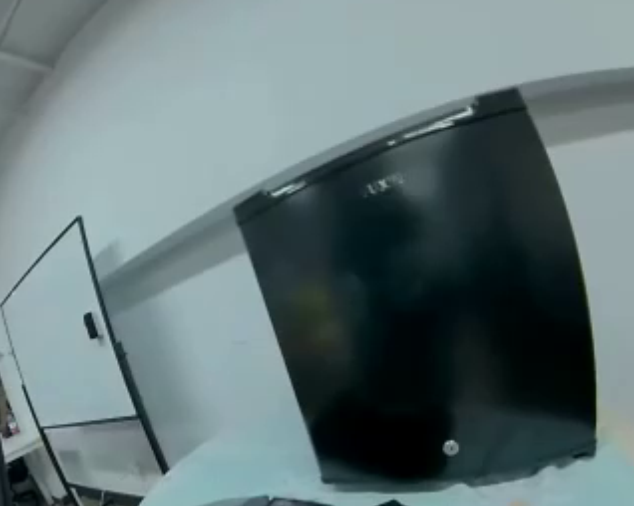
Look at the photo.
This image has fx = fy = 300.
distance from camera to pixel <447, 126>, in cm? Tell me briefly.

The range from the camera to pixel <447, 126> is 35.1 cm.

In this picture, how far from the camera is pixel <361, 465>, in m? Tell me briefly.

In this image, the depth of pixel <361, 465> is roughly 0.356 m.

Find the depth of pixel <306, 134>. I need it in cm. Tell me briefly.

Measured from the camera, pixel <306, 134> is 95.3 cm away.

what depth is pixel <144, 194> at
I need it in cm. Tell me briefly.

The distance between the lens and pixel <144, 194> is 113.2 cm.

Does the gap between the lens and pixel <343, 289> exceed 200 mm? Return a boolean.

True

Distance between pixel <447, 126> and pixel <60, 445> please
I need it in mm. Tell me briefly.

A straight line from pixel <447, 126> to pixel <60, 445> would be 3071 mm long.

